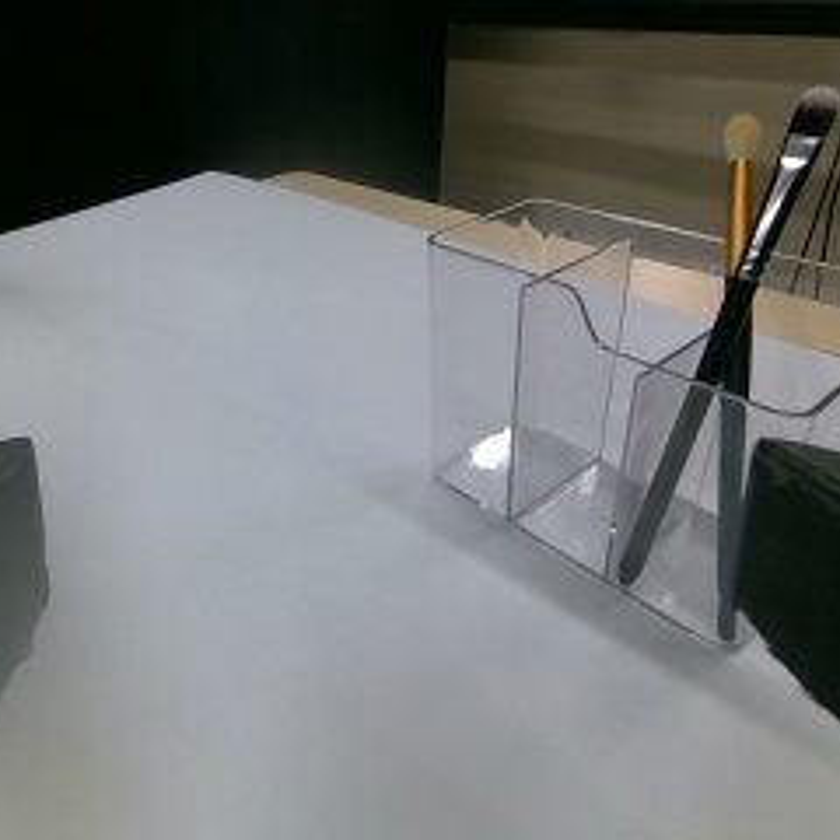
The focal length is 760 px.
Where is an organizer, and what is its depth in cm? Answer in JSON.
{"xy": [607, 271], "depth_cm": 25.5}
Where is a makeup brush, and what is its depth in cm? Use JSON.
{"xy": [820, 103], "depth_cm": 20.2}
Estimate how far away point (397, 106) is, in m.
1.366
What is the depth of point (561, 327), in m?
0.224
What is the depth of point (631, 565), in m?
0.240
